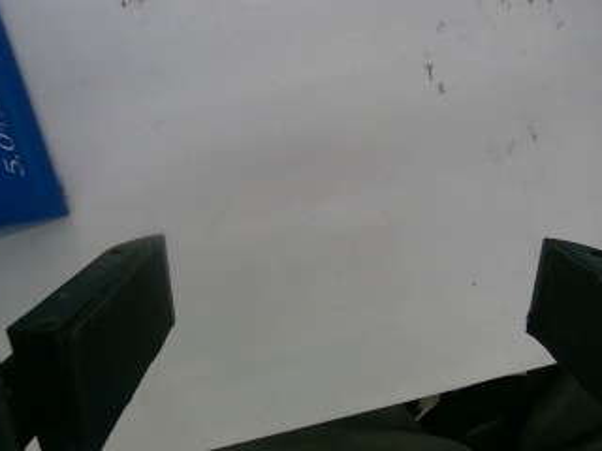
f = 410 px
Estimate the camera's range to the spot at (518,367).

Approximately 214mm.

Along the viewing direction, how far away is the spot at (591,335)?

Approximately 74mm.

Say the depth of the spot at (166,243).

Approximately 201mm.

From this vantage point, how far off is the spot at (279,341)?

Approximately 209mm.

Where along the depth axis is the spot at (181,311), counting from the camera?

Approximately 205mm.

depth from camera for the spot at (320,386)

Approximately 212mm.

